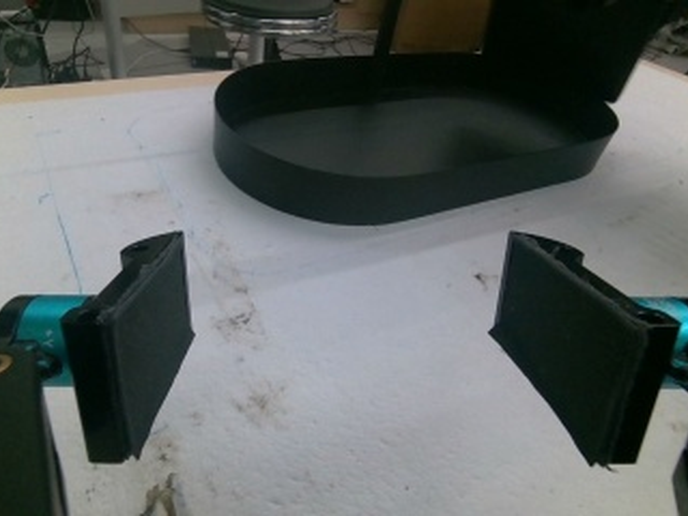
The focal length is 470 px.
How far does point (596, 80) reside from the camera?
1.221 ft

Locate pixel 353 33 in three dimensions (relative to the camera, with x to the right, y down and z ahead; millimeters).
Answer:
(50, -1261, 2625)

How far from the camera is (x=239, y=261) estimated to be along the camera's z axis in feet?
0.697

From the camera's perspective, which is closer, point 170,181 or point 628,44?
point 170,181

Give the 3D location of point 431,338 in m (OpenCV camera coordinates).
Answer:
(0.036, 0.034, 0.198)

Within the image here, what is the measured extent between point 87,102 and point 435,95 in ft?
0.890

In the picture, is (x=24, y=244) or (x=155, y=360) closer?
(x=155, y=360)

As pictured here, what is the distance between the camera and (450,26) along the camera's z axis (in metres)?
2.454

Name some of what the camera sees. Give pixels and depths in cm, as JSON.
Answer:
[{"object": "tray", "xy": [407, 194], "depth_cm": 24.6}]

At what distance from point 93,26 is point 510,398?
7.610ft

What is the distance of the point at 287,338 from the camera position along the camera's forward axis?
0.603ft

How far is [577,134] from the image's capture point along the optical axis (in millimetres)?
376

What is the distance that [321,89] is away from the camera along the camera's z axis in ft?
1.147

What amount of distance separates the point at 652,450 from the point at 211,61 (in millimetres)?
2118

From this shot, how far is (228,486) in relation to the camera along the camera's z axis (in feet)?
0.452

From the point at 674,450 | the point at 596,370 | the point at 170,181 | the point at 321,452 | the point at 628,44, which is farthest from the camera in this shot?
the point at 628,44

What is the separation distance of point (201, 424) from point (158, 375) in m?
0.077

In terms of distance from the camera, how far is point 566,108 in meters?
0.386
